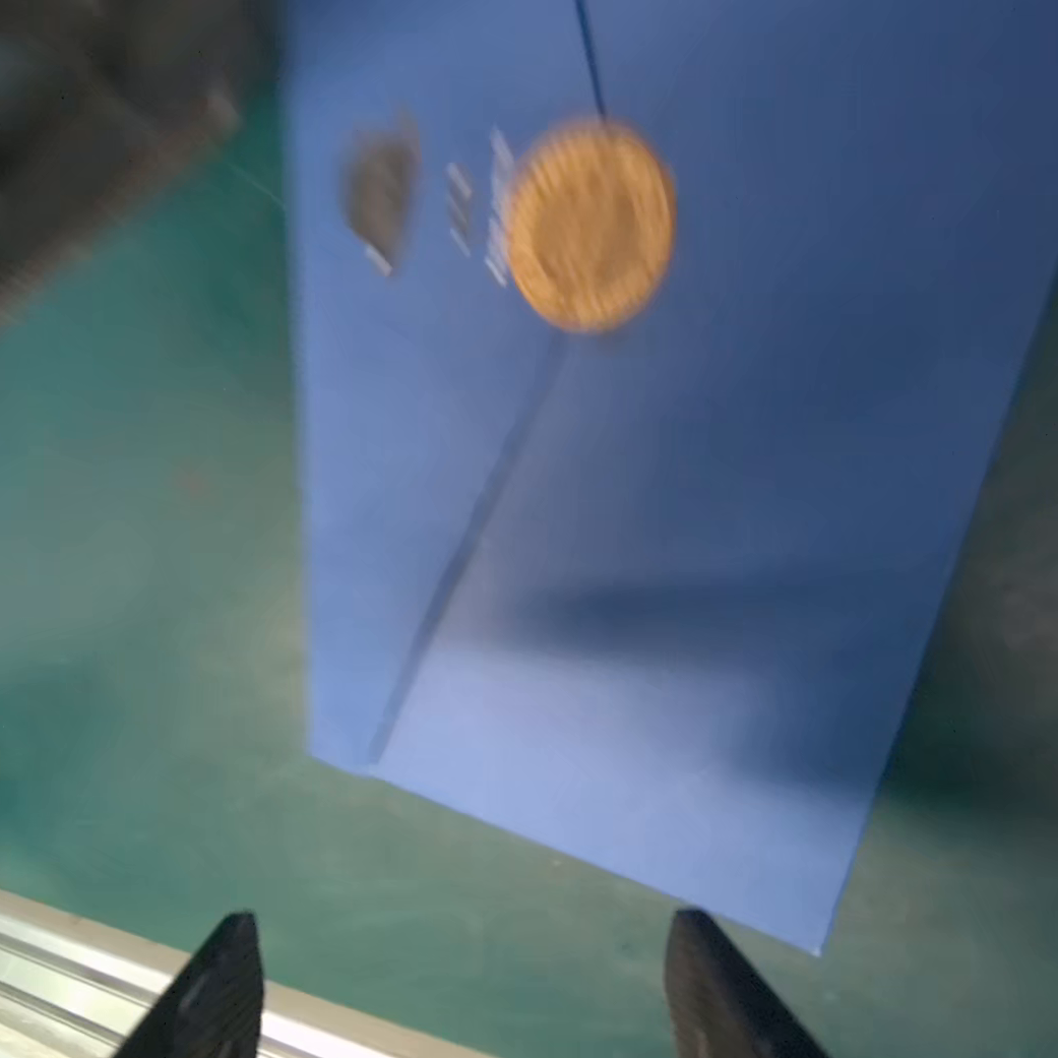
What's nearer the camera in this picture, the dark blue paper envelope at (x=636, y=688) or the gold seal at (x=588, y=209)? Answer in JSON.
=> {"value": "gold seal"}
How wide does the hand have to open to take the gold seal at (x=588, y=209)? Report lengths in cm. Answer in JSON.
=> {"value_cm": 2.6}
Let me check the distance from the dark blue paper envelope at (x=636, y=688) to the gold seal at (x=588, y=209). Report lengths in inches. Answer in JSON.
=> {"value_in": 3.0}
